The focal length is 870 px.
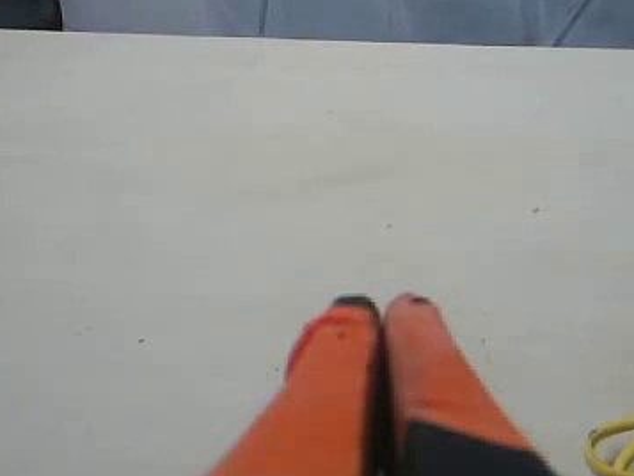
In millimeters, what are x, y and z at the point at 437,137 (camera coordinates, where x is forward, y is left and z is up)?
(557, -78, 64)

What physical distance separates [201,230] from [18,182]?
0.124 meters

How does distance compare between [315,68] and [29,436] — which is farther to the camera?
[315,68]

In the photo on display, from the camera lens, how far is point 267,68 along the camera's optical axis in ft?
2.123

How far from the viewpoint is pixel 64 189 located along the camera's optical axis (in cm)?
51.9

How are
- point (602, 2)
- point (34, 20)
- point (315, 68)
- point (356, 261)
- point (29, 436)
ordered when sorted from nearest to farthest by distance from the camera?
point (29, 436) → point (356, 261) → point (315, 68) → point (602, 2) → point (34, 20)

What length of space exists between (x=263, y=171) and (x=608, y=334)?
0.224m

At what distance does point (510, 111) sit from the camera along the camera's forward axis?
1.916ft

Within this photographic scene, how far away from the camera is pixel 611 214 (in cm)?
48.2

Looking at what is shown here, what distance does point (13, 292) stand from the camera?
44.6cm

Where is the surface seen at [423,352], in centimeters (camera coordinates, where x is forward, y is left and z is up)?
(10.0, -1.2, -1.3)

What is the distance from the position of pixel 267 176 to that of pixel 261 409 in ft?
0.591

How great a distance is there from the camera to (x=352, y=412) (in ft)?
0.289

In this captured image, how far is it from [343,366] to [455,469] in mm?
21

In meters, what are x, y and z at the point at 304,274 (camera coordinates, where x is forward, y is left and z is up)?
(0.448, 0.006, -0.018)

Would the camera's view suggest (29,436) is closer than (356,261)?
Yes

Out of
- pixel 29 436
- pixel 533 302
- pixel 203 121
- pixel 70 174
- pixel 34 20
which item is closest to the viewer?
pixel 29 436

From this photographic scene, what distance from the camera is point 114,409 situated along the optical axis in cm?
38.2

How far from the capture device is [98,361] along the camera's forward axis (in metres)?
0.405

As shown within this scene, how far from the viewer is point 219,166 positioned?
536 millimetres

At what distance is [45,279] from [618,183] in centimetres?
32.1

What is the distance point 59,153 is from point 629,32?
21.59 inches

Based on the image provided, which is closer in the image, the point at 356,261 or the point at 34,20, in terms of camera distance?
the point at 356,261
